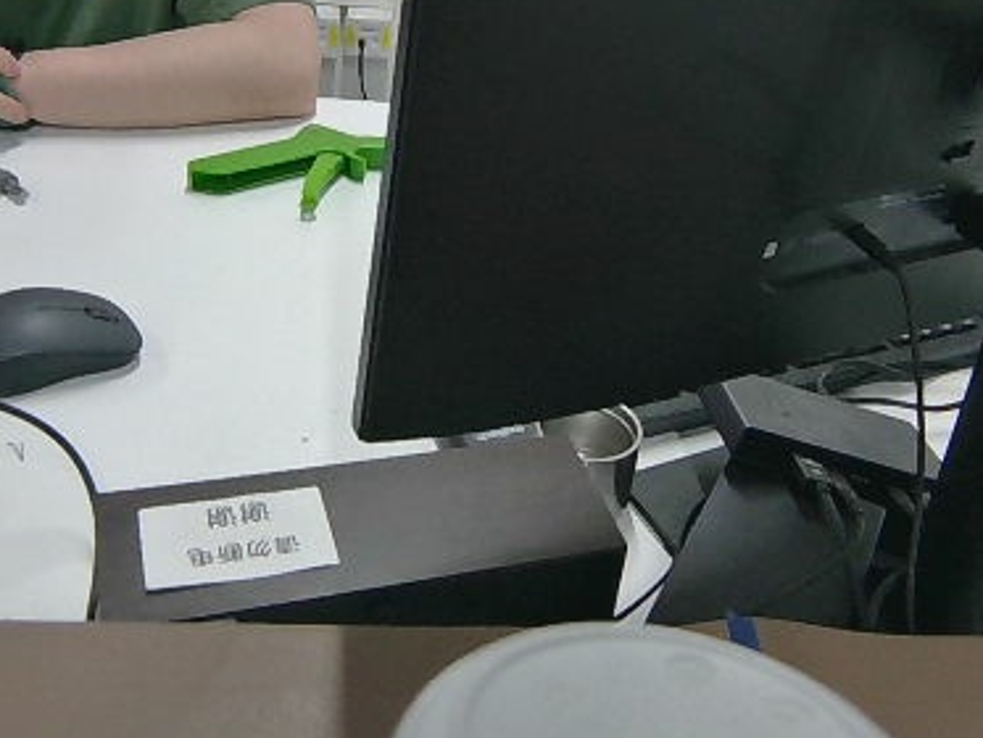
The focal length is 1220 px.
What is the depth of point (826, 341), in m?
0.580
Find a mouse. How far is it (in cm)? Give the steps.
Position in the image: (35, 336)
Edge pixels: (24, 289), (50, 383)
Size in pixels = √((50 − 24)² + (383 − 289)²) = 98 px
Real size ≈ 5.8 cm
Distance from the camera = focal length × real size ÷ size in pixels = 1220 × 5.8 ÷ 98 = 72.2 cm
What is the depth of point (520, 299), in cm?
47.5
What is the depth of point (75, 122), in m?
0.970
